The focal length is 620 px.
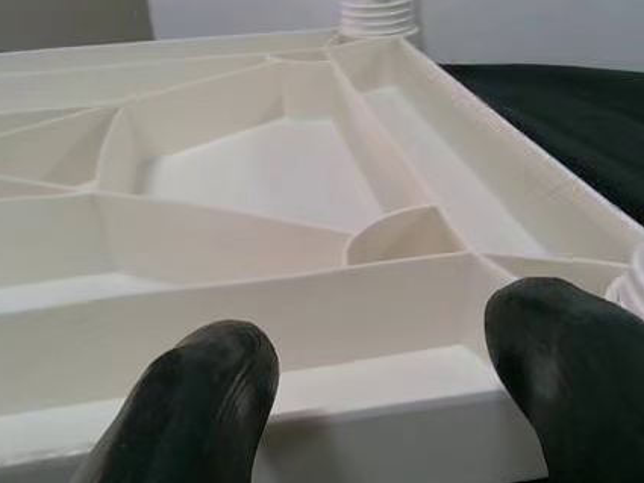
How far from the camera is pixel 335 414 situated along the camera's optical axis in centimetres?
11.6

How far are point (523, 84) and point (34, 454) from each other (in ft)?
1.25

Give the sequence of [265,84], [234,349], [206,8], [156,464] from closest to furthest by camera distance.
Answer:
[156,464] < [234,349] < [265,84] < [206,8]

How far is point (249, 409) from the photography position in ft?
0.26

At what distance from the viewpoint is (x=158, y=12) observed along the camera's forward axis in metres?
0.52

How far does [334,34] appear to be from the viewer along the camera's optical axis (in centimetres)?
42.3

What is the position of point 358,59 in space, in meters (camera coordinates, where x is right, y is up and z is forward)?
(0.024, 0.117, 0.401)

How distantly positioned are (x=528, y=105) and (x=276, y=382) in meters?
0.33

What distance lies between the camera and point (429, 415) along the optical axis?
118 millimetres

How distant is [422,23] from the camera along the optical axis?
418mm

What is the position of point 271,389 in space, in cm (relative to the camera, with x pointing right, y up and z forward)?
(-0.7, -2.2, 9.2)

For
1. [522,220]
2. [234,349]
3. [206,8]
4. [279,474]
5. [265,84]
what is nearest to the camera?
[234,349]

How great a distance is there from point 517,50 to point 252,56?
174mm

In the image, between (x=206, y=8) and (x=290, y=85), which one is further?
(x=206, y=8)

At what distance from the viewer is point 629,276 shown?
0.12 metres

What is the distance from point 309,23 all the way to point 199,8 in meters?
0.10

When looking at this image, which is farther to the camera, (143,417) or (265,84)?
(265,84)

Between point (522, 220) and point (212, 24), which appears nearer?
point (522, 220)

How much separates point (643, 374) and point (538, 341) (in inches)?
0.70

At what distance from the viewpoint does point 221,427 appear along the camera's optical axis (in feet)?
0.23

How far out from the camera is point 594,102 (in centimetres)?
38.7

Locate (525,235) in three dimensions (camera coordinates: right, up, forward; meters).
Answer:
(0.071, 0.002, 0.213)
